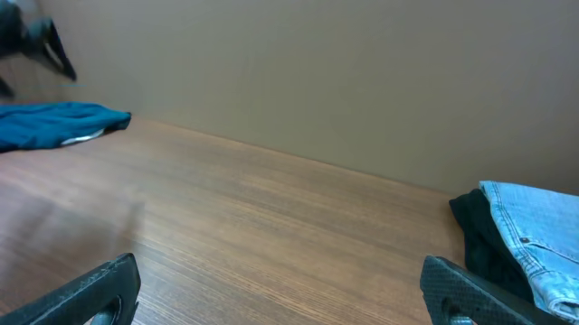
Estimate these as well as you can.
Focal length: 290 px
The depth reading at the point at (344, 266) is 0.368 m.
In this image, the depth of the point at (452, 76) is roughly 0.495 m.
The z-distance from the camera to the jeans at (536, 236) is 0.347 m.
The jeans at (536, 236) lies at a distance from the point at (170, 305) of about 0.422 m.
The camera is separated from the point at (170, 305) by 0.294 m.
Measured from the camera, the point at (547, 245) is 0.337 m away.
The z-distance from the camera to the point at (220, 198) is 0.486 m.
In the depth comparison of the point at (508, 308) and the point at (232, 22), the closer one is the point at (508, 308).
